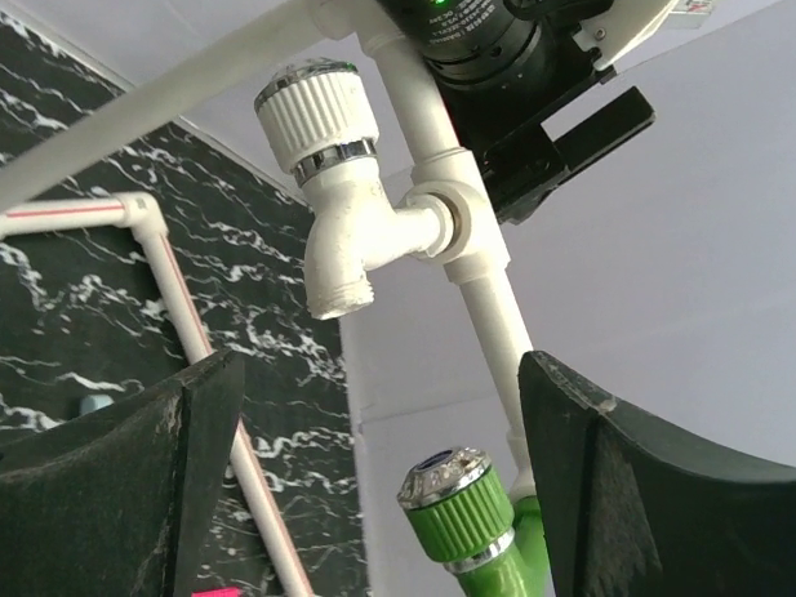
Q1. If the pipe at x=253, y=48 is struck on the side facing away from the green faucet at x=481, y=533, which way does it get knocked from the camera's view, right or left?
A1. right

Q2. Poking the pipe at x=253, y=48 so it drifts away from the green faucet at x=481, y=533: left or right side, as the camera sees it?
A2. right

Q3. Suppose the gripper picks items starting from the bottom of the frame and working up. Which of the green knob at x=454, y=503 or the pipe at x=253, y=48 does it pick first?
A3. the green knob

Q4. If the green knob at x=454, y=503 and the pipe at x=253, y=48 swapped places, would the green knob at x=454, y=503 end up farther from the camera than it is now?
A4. yes

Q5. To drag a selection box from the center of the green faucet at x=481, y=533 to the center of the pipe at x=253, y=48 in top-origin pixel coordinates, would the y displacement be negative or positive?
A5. negative

